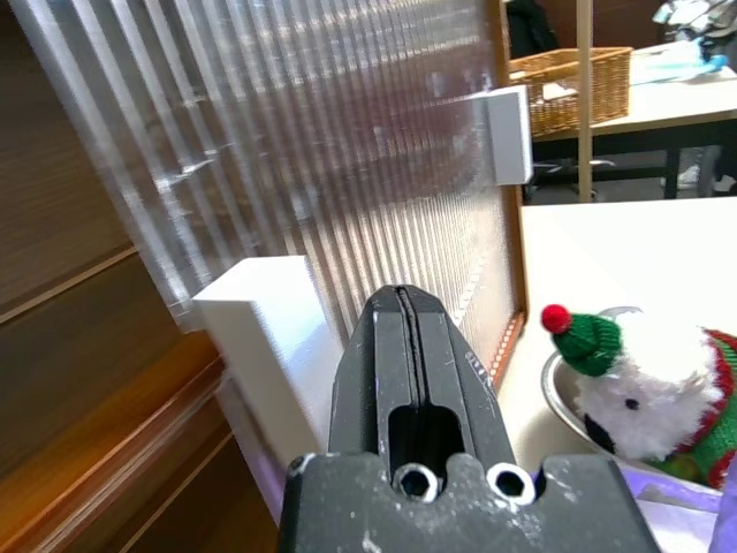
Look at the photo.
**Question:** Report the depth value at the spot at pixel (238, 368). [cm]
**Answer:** About 10.8 cm

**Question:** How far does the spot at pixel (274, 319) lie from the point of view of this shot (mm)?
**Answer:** About 101 mm

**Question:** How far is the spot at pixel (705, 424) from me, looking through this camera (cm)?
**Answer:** About 21.6 cm

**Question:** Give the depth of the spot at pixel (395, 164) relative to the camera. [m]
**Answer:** About 0.192 m

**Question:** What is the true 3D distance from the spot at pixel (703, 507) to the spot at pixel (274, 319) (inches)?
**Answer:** About 9.1 in

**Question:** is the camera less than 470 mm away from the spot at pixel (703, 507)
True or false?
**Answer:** True

